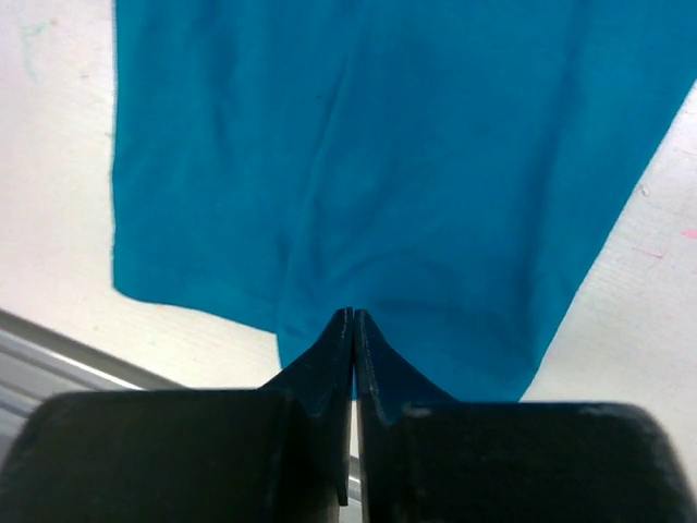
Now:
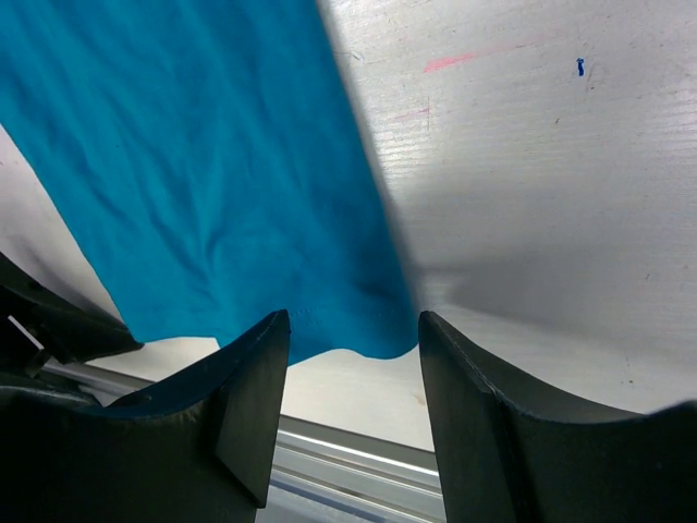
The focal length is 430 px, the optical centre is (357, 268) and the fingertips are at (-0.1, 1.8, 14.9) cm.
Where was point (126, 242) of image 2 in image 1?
[208, 185]
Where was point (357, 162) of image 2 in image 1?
[584, 264]
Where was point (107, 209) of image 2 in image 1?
[214, 140]
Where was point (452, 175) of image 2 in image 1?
[634, 307]
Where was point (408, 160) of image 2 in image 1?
[613, 279]
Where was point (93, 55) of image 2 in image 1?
out of view
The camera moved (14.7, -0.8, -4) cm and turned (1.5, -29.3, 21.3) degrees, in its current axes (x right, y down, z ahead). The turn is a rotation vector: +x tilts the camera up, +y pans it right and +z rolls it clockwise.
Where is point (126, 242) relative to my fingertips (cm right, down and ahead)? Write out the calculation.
Match in image 1: (208, 185)
Lens distortion: small
Without the rotation = (208, 185) rotated by (-1.5, 29.3, -21.3) degrees = (413, 217)
Parallax in x = 413 - 126 = 287 px
Pixels from centre = 413 - 357 = 56 px
Depth = (focal length × move right - pixels from centre × move ahead) / parallax = (430 × 14.7 - 56 × (-4)) / 287 = (6321 - (-224)) / 287 = 6545 / 287 = 22.8 cm
Right of the camera = (x - centre x) × depth / focal length = (126 - 357) × 22.8 / 430 = -12.2 cm
Down from the camera = (y - centre y) × depth / focal length = (242 - 268) × 22.8 / 430 = -1.4 cm
Offset = (right, down, depth) - fingertips = (-12.2, -1.4, 22.8) - (-0.1, 1.8, 14.9) = (-12.1, -3.2, 7.9) cm
Is that point where the fingertips would close? no
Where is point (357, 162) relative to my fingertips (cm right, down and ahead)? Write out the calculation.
Match in image 1: (584, 264)
Lens distortion: small
Without the rotation = (584, 264) rotated by (-1.5, 29.3, -21.3) degrees = (980, 87)
Parallax in x = 980 - 357 = 623 px
Pixels from centre = 980 - 357 = 623 px
Depth = (focal length × move right - pixels from centre × move ahead) / parallax = (430 × 14.7 - 623 × (-4)) / 623 = (6321 - (-2492)) / 623 = 8813 / 623 = 14.1 cm
Right of the camera = (x - centre x) × depth / focal length = (357 - 357) × 14.1 / 430 = 0.0 cm
Down from the camera = (y - centre y) × depth / focal length = (162 - 268) × 14.1 / 430 = -3.5 cm
Offset = (right, down, depth) - fingertips = (0.0, -3.5, 14.1) - (-0.1, 1.8, 14.9) = (0.1, -5.3, -0.8) cm
Is that point where the fingertips would close? no
